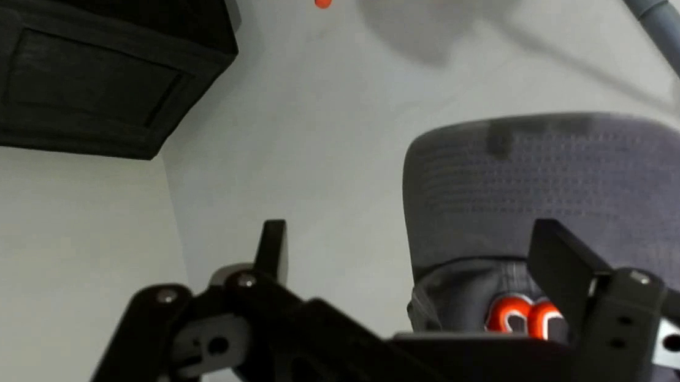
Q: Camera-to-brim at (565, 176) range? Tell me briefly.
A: That's 19.3cm.
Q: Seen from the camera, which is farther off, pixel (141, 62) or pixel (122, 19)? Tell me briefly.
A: Pixel (141, 62) is further.
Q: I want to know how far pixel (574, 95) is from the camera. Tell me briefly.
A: The camera is 61.8cm from pixel (574, 95).
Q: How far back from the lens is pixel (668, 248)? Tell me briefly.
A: About 19.5cm.
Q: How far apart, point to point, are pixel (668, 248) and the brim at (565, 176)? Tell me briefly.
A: The distance is about 5.4cm.
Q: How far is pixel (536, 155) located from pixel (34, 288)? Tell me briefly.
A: 127.8cm or so.
